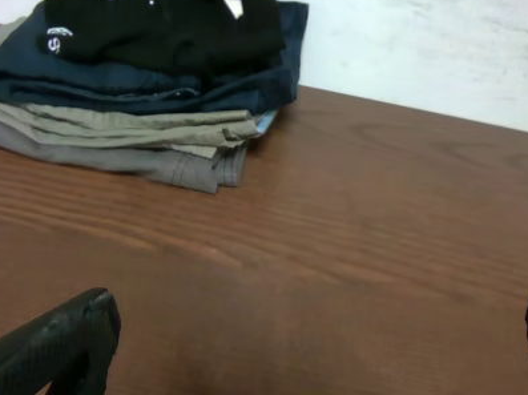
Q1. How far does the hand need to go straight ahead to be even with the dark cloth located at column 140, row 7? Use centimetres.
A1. roughly 34.9 centimetres

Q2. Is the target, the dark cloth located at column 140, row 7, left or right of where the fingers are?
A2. left

